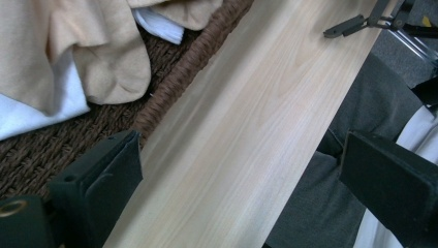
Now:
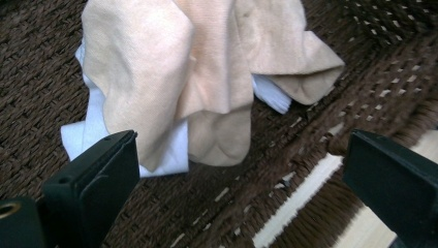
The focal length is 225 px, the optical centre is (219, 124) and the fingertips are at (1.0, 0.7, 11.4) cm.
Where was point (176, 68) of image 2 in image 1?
out of view
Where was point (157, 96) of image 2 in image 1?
out of view
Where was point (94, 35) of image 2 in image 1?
out of view
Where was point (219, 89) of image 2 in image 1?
[85, 18]
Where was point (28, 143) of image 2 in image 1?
out of view
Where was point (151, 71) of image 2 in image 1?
out of view
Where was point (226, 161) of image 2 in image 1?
[129, 97]
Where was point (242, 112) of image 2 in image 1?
[136, 49]
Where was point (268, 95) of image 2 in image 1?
[159, 28]
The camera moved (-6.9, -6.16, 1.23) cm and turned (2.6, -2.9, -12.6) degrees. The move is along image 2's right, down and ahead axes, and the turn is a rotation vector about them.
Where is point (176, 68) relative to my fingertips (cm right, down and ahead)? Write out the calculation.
In image 1: out of view, so can't triangulate
Estimated depth ≈ 12.2 cm
Right of the camera = (x - centre x) × depth / focal length = (176 - 219) × 12.2 / 225 = -2.3 cm
Down from the camera = (y - centre y) × depth / focal length = (68 - 124) × 12.2 / 225 = -3.0 cm
From the fingertips = (right, down, depth) - fingertips = (-2.3, -3.0, 12.2) - (1.0, 0.7, 11.4) = (-3.3, -3.7, 0.8) cm
Between the fingers? no
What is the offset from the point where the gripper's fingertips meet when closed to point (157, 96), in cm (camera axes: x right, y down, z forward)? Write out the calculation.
In image 1: out of view, so can't triangulate
Estimated depth ≈ 12.3 cm
Right of the camera = (x - centre x) × depth / focal length = (157 - 219) × 12.3 / 225 = -3.4 cm
Down from the camera = (y - centre y) × depth / focal length = (96 - 124) × 12.3 / 225 = -1.5 cm
From the fingertips = (right, down, depth) - fingertips = (-3.4, -1.5, 12.3) - (1.0, 0.7, 11.4) = (-4.4, -2.2, 0.9) cm
Between the fingers? no
